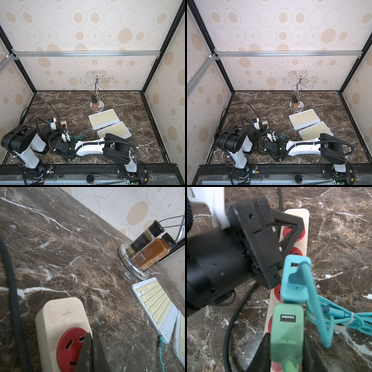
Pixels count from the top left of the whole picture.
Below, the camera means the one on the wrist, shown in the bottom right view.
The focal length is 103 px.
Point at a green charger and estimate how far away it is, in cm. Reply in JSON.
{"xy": [287, 323], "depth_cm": 8.1}
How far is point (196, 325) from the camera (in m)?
0.176
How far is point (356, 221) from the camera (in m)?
0.192
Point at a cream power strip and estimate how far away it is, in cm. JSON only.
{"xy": [304, 228], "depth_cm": 15.3}
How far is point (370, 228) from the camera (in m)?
0.184
